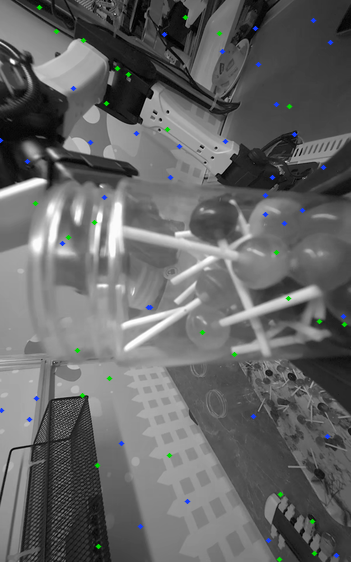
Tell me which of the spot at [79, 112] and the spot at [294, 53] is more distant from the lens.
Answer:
The spot at [294, 53]
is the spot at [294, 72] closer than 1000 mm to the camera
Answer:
Yes
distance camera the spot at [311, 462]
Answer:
Around 367 mm
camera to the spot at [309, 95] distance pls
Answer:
Around 455 mm
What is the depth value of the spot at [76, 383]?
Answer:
Around 732 mm
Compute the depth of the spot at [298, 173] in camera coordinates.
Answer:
Around 446 mm
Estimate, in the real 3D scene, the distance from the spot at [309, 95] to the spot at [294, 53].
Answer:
Around 154 mm
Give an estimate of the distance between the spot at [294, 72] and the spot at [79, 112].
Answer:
Around 567 mm
